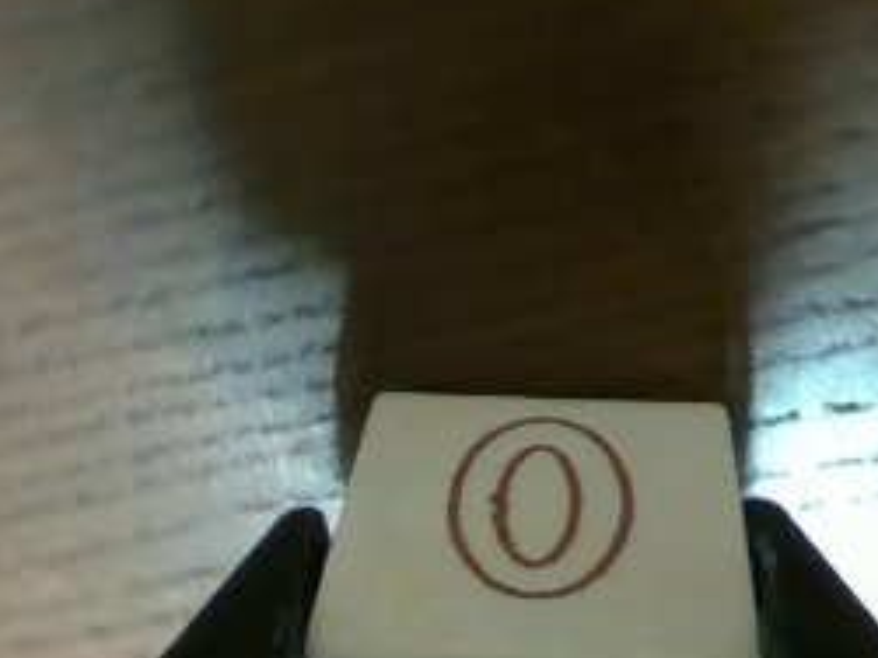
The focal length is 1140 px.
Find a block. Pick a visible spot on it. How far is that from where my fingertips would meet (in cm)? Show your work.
Where the fingertips would meet: pixel (512, 605), depth ≈ 9.5 cm
Block: pixel (536, 614), depth ≈ 7.8 cm
Forward = object depth − fingertip depth = 7.8 − 9.5 = -1.7 cm
Right of the fingertips ≈ 0.2 cm
Down from the fingertips ≈ -0.6 cm
Distance = √(forward² + right² + down²) = √((-1.7)² + 0.2² + (-0.6)²) = 1.8 cm
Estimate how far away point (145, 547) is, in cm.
11.1
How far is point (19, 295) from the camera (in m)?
0.100
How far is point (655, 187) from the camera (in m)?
0.091
